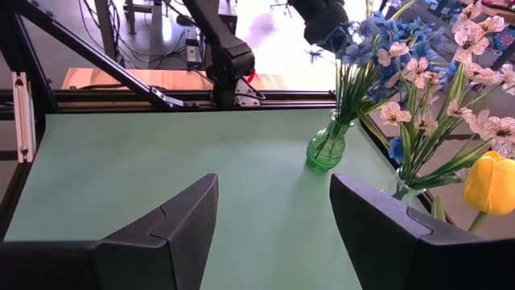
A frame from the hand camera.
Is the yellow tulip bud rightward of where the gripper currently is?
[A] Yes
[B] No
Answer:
A
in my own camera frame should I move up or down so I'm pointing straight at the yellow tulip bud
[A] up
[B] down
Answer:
B
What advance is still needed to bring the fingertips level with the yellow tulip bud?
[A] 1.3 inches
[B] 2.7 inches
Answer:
B
